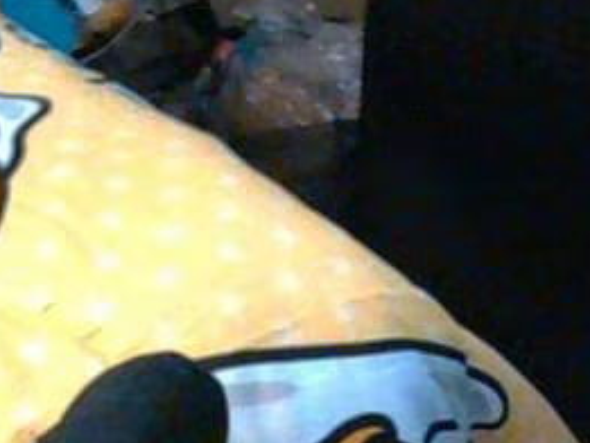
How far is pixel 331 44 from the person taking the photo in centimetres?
116.5

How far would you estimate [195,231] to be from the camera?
0.409 m

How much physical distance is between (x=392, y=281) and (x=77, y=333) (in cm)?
15.4

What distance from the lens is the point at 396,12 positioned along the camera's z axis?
0.896m

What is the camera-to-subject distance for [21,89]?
503mm

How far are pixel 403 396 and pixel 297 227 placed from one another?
0.093 metres

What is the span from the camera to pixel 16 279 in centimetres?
37.2

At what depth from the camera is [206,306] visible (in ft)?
1.232

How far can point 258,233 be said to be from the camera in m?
0.417

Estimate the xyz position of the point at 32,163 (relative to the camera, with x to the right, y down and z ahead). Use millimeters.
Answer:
(-119, -25, 436)

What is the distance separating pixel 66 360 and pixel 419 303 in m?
0.172

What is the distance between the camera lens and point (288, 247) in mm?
415

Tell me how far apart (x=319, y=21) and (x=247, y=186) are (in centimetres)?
79.6

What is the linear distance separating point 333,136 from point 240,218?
0.654 meters

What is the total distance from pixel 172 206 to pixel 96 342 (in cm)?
8.9

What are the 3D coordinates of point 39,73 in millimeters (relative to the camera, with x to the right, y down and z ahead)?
(-139, -79, 528)

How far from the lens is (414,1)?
871mm

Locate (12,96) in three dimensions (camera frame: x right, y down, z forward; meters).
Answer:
(-0.145, -0.063, 0.496)
